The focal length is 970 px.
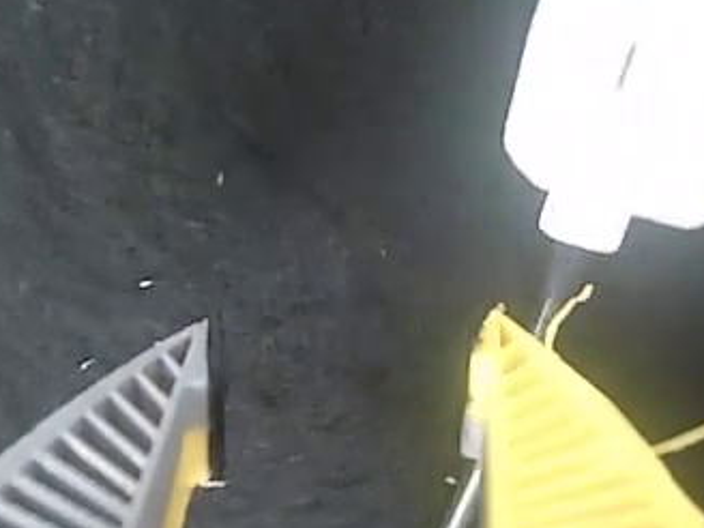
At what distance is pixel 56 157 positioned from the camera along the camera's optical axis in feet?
0.47

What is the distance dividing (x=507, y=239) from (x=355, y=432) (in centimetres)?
3.9

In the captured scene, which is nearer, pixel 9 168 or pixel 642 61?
pixel 642 61

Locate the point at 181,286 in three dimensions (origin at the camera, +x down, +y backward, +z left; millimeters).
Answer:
(3, -149, 26)

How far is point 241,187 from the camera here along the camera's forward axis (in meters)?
0.14

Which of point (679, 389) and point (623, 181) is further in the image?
point (679, 389)

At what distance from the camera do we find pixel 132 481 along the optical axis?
9.7 centimetres

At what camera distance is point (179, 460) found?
106 mm

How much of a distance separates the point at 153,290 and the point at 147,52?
0.04 meters

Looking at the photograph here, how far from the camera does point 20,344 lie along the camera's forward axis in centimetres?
15.1

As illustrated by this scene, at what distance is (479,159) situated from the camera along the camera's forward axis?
144 millimetres

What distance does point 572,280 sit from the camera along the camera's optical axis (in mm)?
150

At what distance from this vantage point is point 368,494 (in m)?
0.16

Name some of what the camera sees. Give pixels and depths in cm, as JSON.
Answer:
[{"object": "white outlet socket", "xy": [690, 5], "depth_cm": 12.0}]

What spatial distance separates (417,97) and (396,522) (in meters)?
0.07

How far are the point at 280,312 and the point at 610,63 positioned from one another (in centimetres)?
6.1

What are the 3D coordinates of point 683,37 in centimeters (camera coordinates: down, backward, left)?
(-2.8, -12.1, -4.1)
